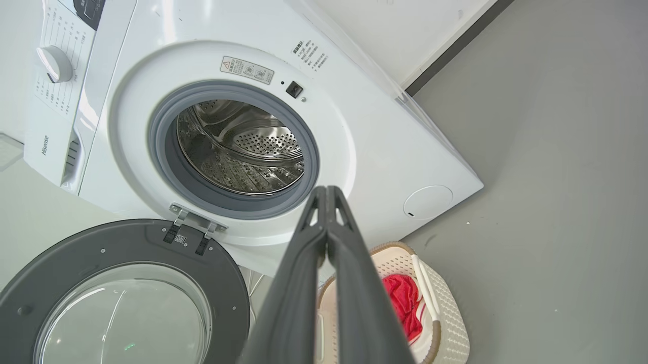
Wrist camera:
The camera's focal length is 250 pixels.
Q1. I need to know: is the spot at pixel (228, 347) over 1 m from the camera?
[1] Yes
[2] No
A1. 2

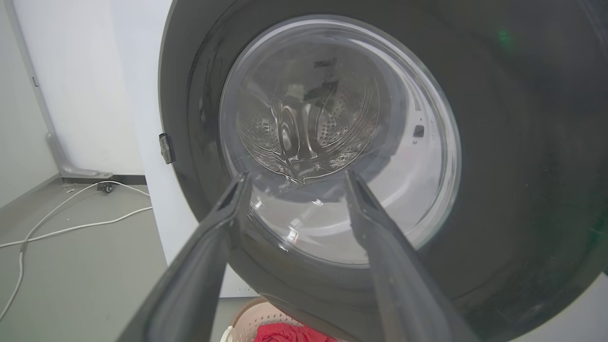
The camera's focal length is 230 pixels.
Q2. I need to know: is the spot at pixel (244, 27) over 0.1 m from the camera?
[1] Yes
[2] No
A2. 1

